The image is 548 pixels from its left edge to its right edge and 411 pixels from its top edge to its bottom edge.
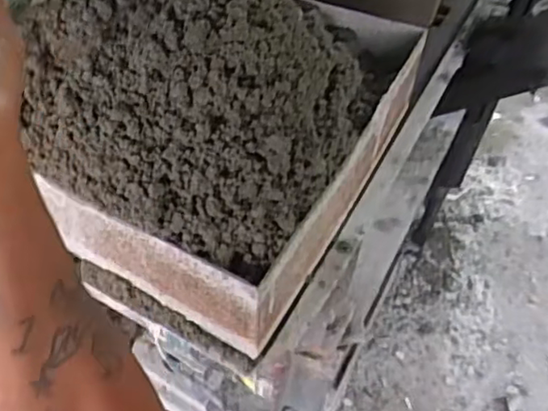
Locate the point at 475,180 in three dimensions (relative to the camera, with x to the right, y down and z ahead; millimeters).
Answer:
(561, -79, 1947)

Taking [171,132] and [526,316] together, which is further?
[526,316]

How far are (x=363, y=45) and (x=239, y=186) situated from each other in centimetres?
36.8

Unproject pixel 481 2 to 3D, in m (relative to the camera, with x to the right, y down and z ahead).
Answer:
(0.332, -0.339, 1.096)

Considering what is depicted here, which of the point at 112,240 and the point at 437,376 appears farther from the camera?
the point at 437,376

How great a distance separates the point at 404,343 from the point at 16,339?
1.409 metres

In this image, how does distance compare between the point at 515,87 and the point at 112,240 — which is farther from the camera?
the point at 515,87

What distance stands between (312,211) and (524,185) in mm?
1441

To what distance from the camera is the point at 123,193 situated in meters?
0.611

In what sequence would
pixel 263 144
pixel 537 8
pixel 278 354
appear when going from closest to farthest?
pixel 263 144
pixel 278 354
pixel 537 8

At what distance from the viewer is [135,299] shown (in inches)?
28.09

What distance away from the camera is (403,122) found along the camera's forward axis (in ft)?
2.977

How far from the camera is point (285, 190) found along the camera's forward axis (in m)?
0.624

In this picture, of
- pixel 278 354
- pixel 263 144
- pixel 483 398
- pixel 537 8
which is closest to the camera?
pixel 263 144

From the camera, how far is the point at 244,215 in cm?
60.7

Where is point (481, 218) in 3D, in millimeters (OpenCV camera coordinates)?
(551, 29, 1869)

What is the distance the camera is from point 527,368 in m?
1.591

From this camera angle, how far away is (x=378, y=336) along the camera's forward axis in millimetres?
1626

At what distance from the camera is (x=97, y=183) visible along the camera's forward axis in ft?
2.025

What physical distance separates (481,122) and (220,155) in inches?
35.63

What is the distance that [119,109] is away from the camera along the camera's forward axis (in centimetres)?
61.8

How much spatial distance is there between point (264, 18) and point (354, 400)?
43.20 inches

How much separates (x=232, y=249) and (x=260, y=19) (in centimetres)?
23.7
